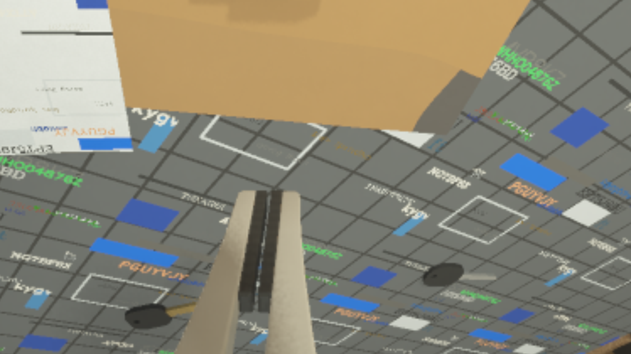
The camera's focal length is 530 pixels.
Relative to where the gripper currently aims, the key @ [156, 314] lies 9 centimeters to the left and 19 centimeters down.
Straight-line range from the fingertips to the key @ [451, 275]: 26 centimeters.
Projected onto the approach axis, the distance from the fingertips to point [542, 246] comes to 17 centimeters.
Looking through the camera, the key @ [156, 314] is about 33 centimeters away.
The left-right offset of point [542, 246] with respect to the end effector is 16 centimeters to the right.
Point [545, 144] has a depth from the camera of 26 centimeters.
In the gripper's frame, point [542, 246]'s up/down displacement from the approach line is 16 centimeters down.
